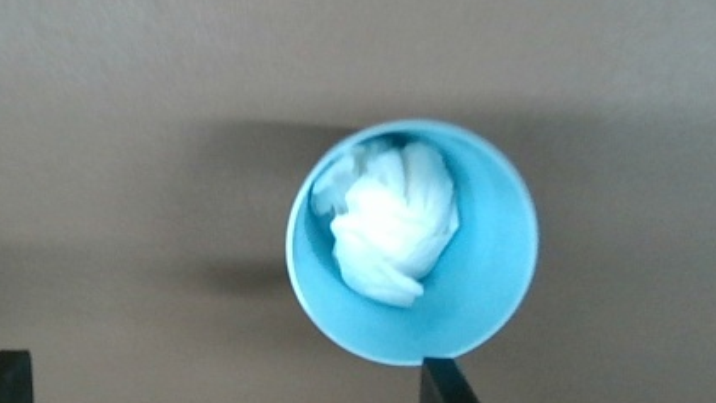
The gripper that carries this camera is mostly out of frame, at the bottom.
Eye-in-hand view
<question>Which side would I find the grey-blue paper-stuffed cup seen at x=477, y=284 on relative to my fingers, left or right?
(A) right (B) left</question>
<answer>(A)</answer>
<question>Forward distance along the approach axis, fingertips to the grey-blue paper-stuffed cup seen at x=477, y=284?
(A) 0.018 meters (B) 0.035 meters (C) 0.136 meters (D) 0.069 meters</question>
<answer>(D)</answer>
